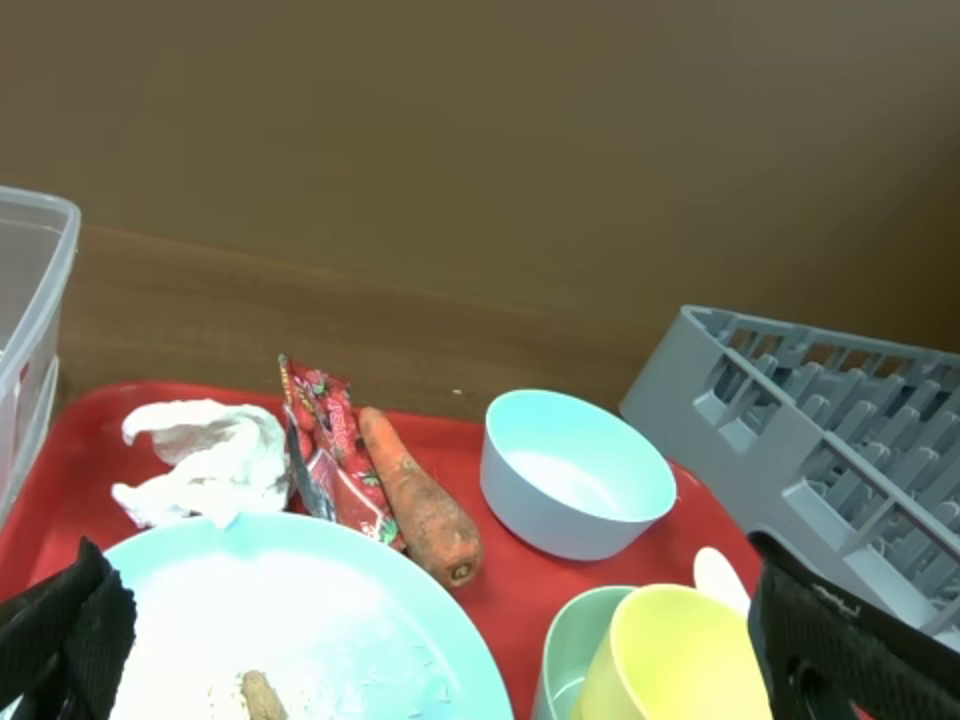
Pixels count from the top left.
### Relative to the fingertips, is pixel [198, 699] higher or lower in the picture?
In the picture, pixel [198, 699] appears lower than the fingertips.

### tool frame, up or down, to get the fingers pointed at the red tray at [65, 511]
In the gripper's frame, pointing straight at the red tray at [65, 511] requires the gripper to move down.

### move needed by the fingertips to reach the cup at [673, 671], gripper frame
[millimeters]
Go 88 mm right, 141 mm down and 98 mm forward.

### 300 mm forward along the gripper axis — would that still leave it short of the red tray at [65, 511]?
no

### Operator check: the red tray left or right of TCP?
The red tray? left.

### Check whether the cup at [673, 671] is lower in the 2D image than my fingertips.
Yes.

